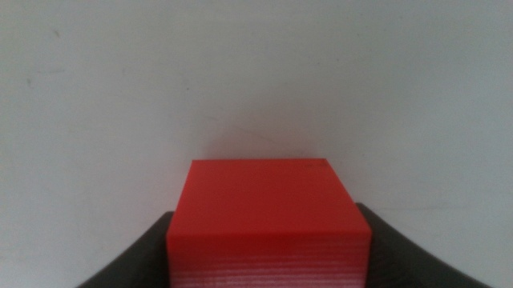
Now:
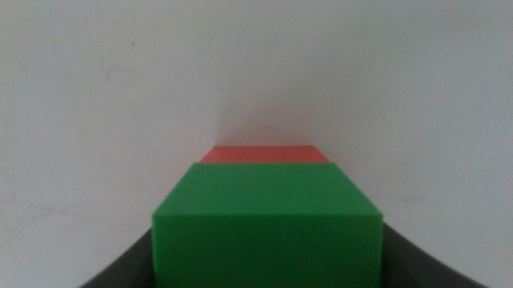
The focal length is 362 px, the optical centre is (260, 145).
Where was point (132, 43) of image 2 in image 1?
[56, 31]
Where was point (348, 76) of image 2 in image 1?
[357, 60]
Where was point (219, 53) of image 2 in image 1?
[182, 38]
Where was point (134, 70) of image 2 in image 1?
[64, 70]
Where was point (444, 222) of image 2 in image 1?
[471, 228]
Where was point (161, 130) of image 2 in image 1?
[114, 148]
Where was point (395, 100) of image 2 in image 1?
[417, 88]
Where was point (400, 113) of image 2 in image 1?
[423, 104]
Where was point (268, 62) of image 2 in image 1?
[251, 47]
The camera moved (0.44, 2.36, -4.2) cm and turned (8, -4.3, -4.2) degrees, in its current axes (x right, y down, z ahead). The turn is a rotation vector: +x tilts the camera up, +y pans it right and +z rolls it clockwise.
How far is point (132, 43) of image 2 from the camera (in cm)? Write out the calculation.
Same point in image 1: (56, 31)
Lens distortion: small
Without the rotation = (56, 31) rotated by (-8, 4.3, 4.2) degrees = (103, 75)
Parallax in y = 75 - 43 = 32 px
Pixels from centre = 75 - 145 = -70 px
Depth = (focal length * move down - pixels from centre * move ahead) / parallax = (362 * 2.36 - (-70) * (-4.2)) / 32 = (854.32 - 294) / 32 = 560.32 / 32 = 17.5 cm
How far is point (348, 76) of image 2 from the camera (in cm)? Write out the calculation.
Same point in image 1: (357, 60)
Lens distortion: small
Without the rotation = (357, 60) rotated by (-8, 4.3, 4.2) degrees = (389, 119)
Parallax in y = 119 - 76 = 43 px
Pixels from centre = 119 - 145 = -26 px
Depth = (focal length * move down - pixels from centre * move ahead) / parallax = (362 * 2.36 - (-26) * (-4.2)) / 43 = (854.32 - 109.2) / 43 = 745.12 / 43 = 17.3 cm
